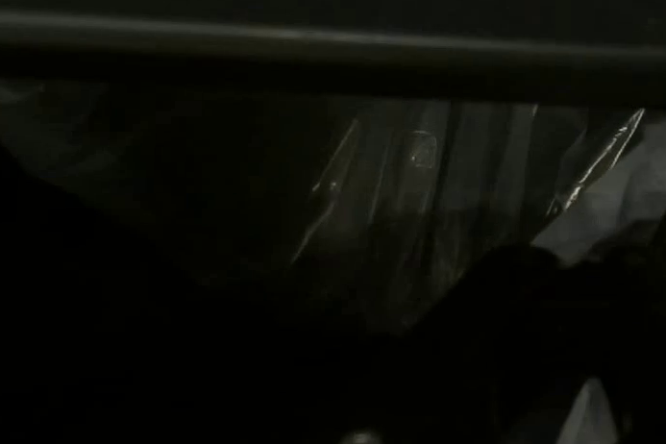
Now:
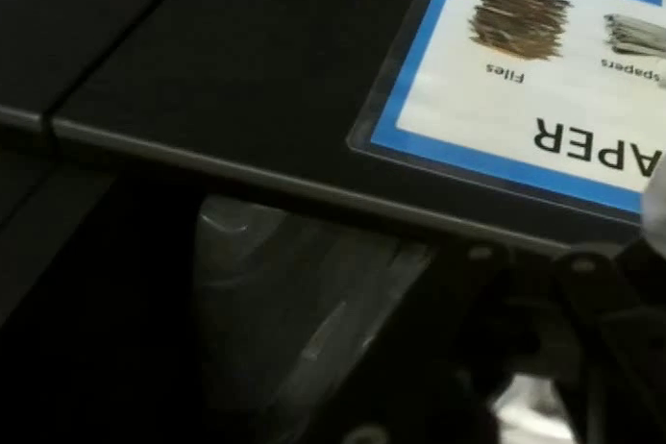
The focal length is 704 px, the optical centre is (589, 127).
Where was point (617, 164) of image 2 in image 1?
out of view
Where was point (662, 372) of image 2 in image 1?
on the gripper
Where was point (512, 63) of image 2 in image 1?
out of view
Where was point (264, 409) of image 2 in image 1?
[292, 261]
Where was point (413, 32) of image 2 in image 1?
out of view
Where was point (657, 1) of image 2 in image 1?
out of view
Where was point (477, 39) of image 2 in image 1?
out of view
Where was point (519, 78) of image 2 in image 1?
out of view
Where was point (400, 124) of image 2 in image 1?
out of view
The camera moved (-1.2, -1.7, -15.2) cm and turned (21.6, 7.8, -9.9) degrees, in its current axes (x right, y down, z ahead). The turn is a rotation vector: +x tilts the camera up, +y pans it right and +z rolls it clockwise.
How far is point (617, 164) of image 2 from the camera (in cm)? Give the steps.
Same point in image 1: out of view, so can't triangulate
Depth by eye ≈ 29.0 cm
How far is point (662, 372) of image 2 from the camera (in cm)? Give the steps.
Same point in image 1: it moves with the camera, so can't triangulate
Depth by eye ≈ 8.9 cm
